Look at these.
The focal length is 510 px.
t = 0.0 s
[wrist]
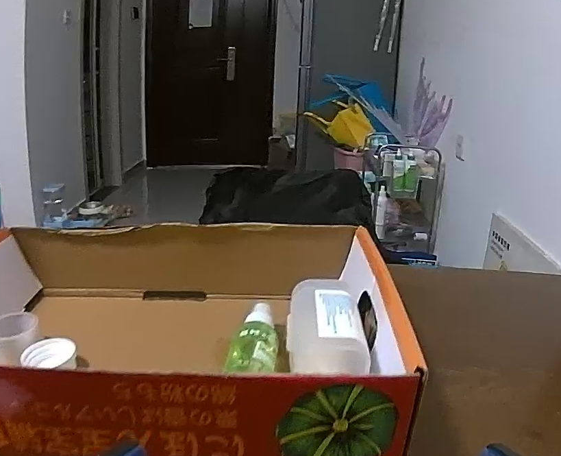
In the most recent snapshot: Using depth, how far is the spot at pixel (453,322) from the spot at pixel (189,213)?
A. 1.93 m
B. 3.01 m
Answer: B
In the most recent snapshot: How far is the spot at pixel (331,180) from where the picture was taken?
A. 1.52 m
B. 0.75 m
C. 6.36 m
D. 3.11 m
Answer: A
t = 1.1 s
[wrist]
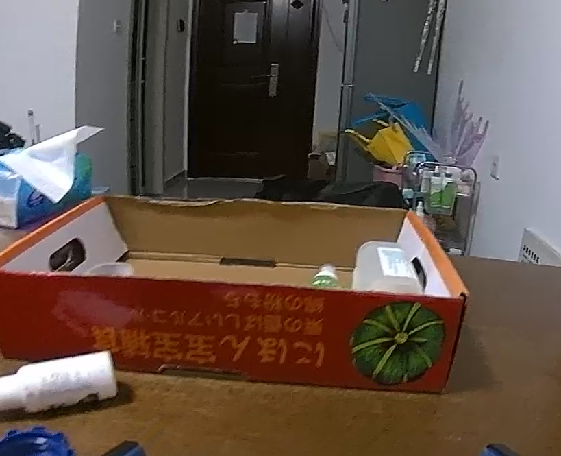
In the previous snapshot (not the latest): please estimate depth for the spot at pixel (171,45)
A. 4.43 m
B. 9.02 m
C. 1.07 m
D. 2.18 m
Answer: A
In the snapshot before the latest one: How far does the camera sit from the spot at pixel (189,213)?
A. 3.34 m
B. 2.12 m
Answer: A
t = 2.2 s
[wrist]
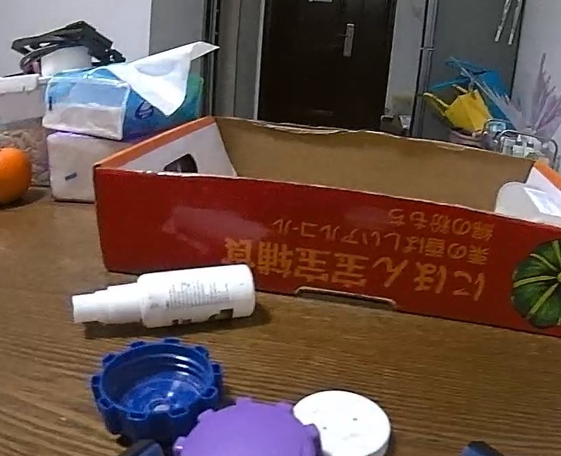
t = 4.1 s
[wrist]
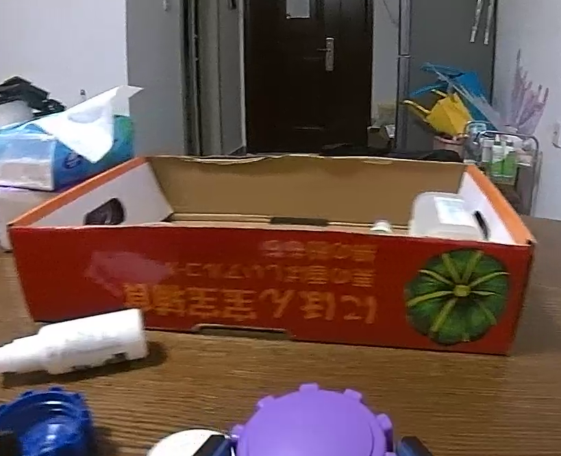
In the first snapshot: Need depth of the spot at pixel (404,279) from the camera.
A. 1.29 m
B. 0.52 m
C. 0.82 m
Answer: B
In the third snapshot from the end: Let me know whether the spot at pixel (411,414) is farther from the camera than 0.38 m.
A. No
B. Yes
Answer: A
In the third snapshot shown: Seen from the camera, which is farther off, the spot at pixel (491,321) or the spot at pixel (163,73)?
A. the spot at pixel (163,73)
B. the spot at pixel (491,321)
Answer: A
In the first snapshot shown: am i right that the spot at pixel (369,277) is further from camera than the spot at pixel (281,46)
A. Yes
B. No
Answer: B
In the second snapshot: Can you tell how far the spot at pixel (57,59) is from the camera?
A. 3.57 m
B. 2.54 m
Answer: B
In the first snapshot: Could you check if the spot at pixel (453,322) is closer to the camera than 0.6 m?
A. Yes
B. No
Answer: A
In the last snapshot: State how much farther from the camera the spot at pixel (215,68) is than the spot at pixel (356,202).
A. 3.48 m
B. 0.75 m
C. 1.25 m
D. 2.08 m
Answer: A
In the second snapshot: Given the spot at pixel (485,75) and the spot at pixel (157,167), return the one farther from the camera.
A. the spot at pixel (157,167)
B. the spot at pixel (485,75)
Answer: A
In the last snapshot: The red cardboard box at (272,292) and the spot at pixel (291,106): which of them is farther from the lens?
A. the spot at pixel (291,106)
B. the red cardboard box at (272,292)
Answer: A
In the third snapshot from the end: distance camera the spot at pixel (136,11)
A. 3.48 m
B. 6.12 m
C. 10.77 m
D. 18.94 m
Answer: A
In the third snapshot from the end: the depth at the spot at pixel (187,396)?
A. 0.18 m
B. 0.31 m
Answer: B
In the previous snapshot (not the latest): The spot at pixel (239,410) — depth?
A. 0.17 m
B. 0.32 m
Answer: A
